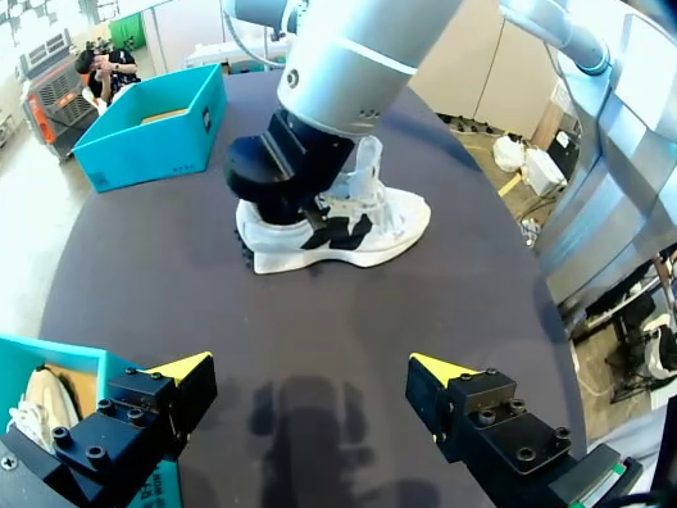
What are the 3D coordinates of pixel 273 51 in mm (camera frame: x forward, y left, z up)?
(1422, 401, 1369)

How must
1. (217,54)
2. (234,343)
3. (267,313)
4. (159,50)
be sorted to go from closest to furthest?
1. (234,343)
2. (267,313)
3. (217,54)
4. (159,50)

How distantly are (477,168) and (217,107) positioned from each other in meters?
0.677

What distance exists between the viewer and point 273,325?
335 mm

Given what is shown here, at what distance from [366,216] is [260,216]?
5.35 inches

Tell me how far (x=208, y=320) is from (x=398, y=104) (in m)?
0.789

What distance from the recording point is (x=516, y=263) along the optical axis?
43.3cm

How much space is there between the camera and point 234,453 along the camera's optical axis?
235mm

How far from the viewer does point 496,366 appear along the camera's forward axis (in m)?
0.324

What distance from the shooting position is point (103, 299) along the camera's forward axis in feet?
1.028

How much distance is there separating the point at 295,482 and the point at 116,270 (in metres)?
0.426

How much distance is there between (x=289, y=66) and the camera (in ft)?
0.565

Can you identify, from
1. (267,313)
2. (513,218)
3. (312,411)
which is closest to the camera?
(312,411)

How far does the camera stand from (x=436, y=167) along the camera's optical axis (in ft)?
1.856

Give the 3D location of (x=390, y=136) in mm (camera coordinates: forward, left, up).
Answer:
(620, -133, 289)

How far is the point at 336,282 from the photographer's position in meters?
0.380

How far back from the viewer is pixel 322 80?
163mm

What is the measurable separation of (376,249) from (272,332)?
7.14 inches

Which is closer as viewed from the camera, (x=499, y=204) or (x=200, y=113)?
(x=200, y=113)

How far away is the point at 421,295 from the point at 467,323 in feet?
0.277

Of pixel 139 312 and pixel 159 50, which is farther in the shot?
pixel 159 50

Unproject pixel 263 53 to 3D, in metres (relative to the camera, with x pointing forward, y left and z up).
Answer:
(1.440, 0.479, 1.387)
